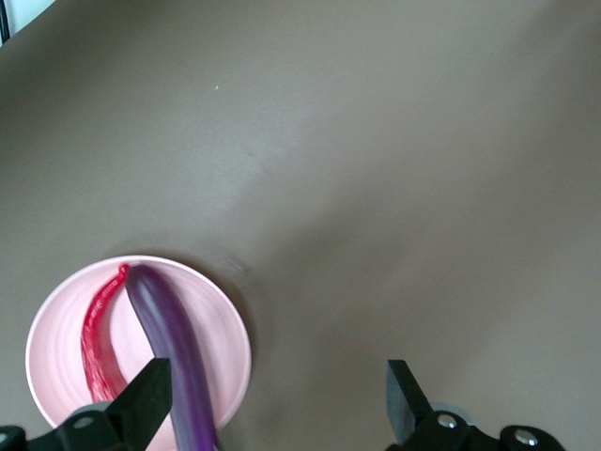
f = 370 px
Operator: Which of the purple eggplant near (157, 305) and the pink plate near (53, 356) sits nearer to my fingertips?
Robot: the purple eggplant
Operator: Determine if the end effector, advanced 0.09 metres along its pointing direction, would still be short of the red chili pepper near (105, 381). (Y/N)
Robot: Y
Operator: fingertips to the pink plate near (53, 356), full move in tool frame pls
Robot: 0.227 metres to the left, then 0.073 metres down, then 0.171 metres forward
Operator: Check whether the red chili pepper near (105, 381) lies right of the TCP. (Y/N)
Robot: N
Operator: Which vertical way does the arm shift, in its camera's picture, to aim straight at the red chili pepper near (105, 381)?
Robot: down
